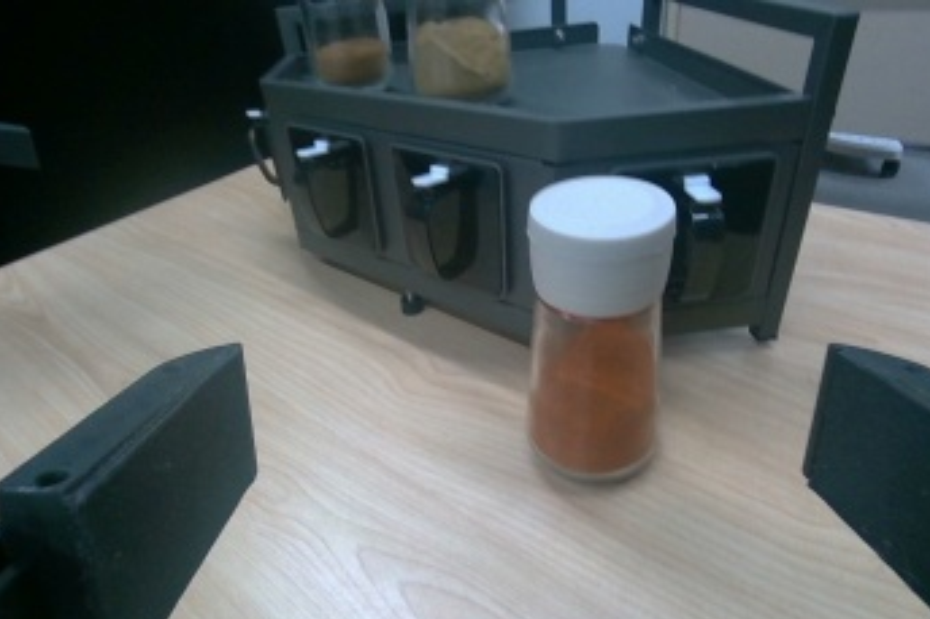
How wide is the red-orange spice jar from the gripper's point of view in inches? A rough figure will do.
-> 2 inches
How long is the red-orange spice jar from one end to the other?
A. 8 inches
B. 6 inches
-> B. 6 inches
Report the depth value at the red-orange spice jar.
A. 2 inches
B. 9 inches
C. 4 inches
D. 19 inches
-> B. 9 inches
